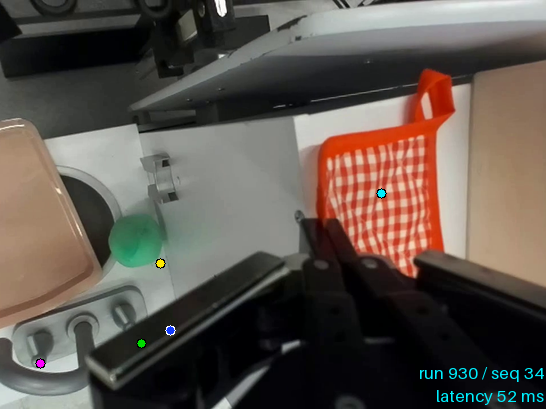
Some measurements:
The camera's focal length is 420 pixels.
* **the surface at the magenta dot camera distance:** 44.2 cm
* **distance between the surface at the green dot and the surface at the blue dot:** 0.7 cm
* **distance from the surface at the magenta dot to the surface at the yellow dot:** 17.6 cm
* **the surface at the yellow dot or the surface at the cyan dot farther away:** the surface at the yellow dot
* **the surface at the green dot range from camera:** 8.7 cm
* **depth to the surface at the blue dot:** 9.1 cm
